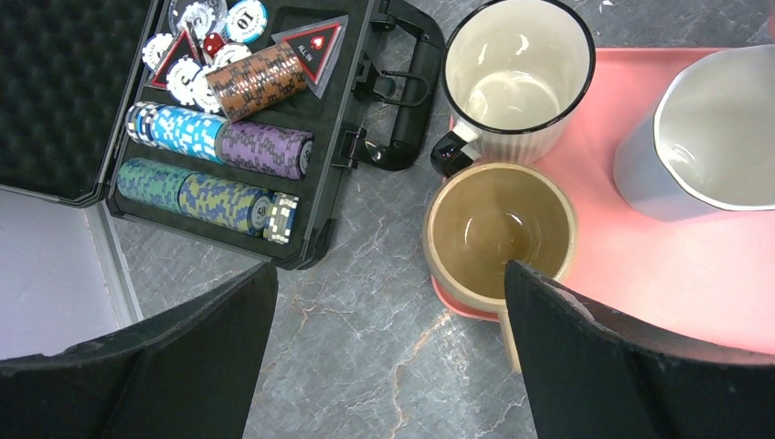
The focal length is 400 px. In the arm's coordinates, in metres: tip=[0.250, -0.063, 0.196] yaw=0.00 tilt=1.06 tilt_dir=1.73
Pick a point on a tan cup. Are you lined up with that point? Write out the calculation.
Tan cup: at (502, 233)
Spot straight below the gripper: (432, 275)
Gap right in the picture ~ 0.043 m
Gap up in the picture ~ 0.033 m
Picture right, in the arm's axes = (cos(yaw), sin(yaw)) = (cos(0.00), sin(0.00)) = (1.000, 0.000)
Picture up, in the arm's axes = (-sin(yaw), cos(yaw)) = (0.000, 1.000)
Move = gap right * picture right + gap up * picture up = 0.043 * (1.000, 0.000) + 0.033 * (0.000, 1.000) = (0.043, 0.033) m
New position = tip + move = (0.250, -0.063) + (0.043, 0.033) = (0.293, -0.030) m
Distance to move = sqrt(0.043**2 + 0.033**2) = 0.054 m
Lined up (within 0.02 m)? 0.054 >= 0.02, so no
